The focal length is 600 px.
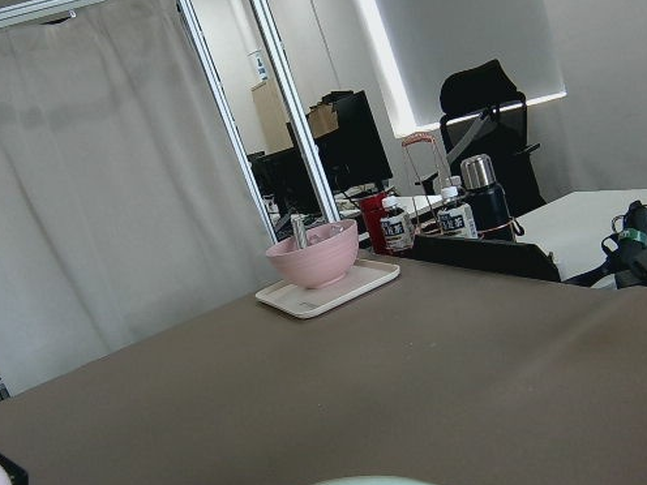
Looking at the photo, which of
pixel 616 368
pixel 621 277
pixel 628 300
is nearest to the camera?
pixel 616 368

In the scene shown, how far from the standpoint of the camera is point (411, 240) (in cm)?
126.6

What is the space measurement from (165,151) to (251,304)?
81.5 centimetres

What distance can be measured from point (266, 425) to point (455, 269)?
1.556 ft

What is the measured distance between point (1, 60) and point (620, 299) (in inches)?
67.50

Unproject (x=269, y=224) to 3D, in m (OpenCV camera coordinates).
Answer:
(-0.182, -0.059, 2.030)

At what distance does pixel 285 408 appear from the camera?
72.7 centimetres

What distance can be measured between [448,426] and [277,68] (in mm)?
1014

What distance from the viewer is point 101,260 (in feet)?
5.99

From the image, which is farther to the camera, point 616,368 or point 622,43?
point 622,43

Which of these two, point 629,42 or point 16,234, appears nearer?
point 16,234

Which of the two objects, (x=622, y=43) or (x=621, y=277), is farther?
(x=622, y=43)

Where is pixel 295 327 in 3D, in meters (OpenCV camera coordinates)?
(-0.048, 0.146, 1.022)

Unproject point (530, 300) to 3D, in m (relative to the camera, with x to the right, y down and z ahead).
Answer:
(0.271, 0.076, 0.790)

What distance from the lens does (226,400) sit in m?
0.81

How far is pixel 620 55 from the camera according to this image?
2.84 meters

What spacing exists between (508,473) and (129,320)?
1577 millimetres

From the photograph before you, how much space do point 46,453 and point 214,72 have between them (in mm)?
1394

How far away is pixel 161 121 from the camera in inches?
74.11

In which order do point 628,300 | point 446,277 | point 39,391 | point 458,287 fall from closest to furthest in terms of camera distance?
point 628,300, point 458,287, point 446,277, point 39,391

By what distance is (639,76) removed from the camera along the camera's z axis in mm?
2789

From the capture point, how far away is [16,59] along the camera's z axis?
5.681 ft

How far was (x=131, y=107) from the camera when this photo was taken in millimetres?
1852
